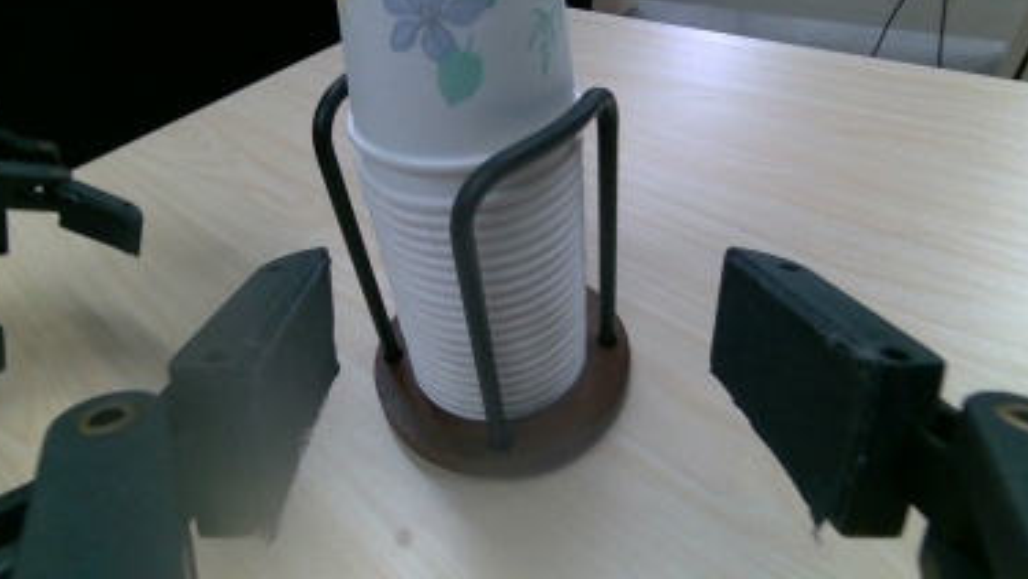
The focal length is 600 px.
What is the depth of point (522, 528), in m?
0.204
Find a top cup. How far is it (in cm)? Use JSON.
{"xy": [450, 9], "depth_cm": 13.9}
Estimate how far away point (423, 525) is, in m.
0.209
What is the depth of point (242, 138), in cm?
45.4
